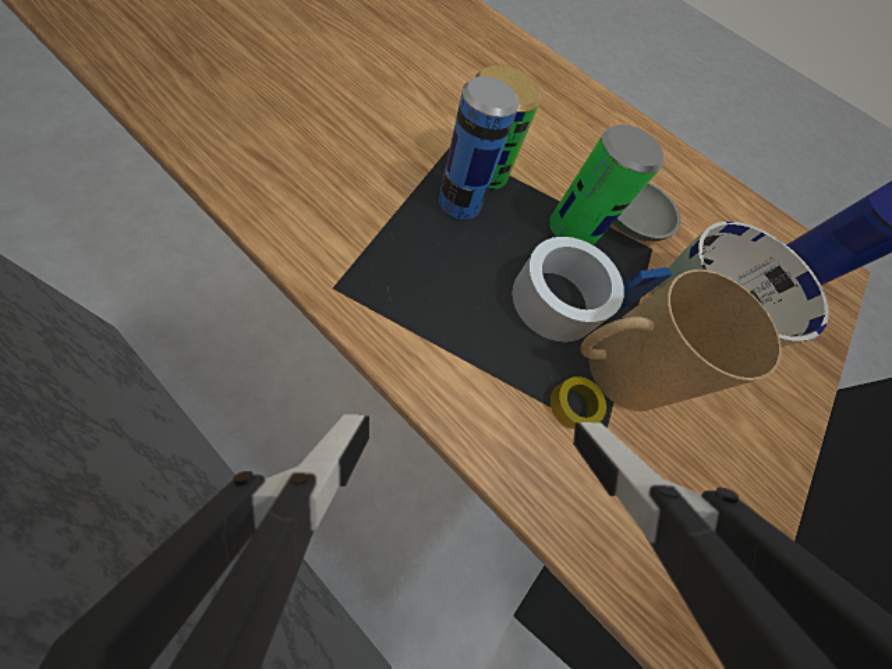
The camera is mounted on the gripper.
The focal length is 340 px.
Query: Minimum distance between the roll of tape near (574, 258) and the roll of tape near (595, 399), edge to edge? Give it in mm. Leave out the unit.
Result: 45
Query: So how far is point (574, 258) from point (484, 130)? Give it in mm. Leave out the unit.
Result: 162
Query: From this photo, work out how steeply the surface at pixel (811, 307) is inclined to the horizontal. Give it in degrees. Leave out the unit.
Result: 86
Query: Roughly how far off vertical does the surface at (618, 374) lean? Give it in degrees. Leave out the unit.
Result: 1
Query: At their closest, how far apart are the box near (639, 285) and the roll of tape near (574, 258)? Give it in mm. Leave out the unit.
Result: 5
